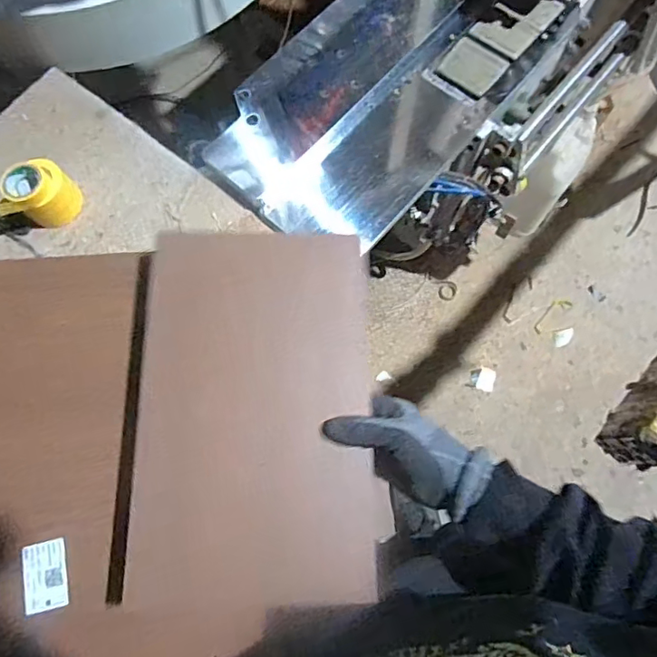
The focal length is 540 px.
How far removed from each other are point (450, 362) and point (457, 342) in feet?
0.196

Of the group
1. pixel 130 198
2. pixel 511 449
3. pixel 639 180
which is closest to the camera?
pixel 130 198

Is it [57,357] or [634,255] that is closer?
[57,357]

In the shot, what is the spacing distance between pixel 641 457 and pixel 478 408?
94.5cm

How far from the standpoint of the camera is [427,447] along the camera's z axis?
1.647ft

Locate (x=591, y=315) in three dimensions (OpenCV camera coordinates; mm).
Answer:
(779, -44, 1622)

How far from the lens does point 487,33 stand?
2.336ft

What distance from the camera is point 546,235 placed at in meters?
1.645

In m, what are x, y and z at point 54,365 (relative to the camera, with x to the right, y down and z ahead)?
(-0.301, 0.038, 0.598)

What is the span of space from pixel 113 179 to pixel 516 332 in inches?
49.53

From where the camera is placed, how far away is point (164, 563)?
517mm

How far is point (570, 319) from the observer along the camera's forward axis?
161.5 centimetres

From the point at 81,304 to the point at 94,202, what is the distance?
14.3 cm

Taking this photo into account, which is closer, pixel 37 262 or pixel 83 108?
pixel 37 262

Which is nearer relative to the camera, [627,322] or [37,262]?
[37,262]

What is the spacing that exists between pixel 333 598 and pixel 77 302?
40.8 cm

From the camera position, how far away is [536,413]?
1.541 metres

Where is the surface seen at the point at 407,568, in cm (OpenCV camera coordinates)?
(7.1, 21.3, 50.8)

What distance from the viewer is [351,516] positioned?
0.528 m

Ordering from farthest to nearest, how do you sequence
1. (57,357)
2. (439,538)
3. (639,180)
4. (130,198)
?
(639,180)
(130,198)
(57,357)
(439,538)

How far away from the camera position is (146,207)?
659 mm

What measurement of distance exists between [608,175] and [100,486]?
1.731m

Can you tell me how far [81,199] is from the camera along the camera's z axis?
2.169 feet
